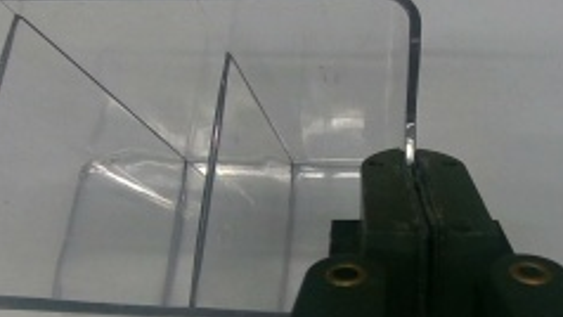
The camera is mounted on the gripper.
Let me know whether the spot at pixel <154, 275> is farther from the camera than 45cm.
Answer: no
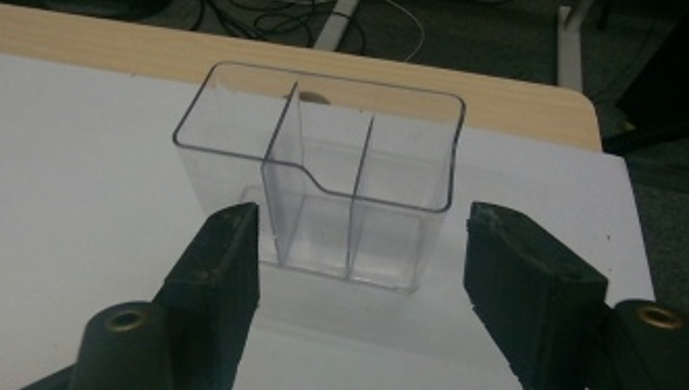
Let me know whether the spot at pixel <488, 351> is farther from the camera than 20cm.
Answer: yes
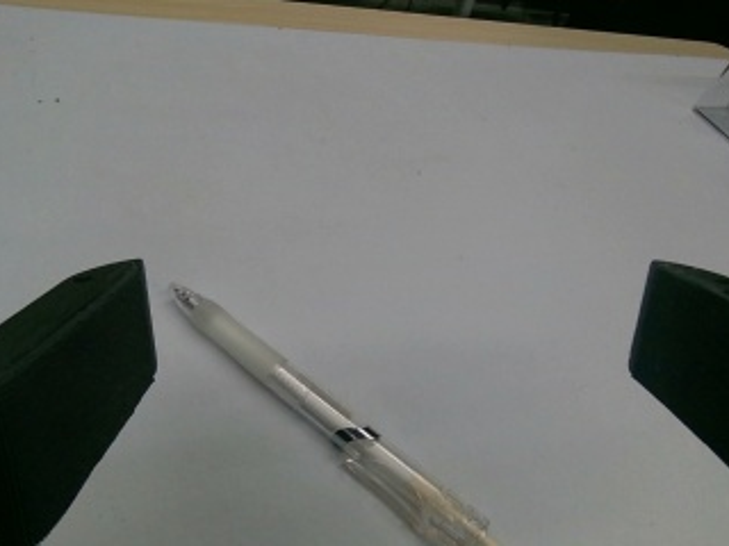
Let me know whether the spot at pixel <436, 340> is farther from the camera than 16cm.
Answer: yes
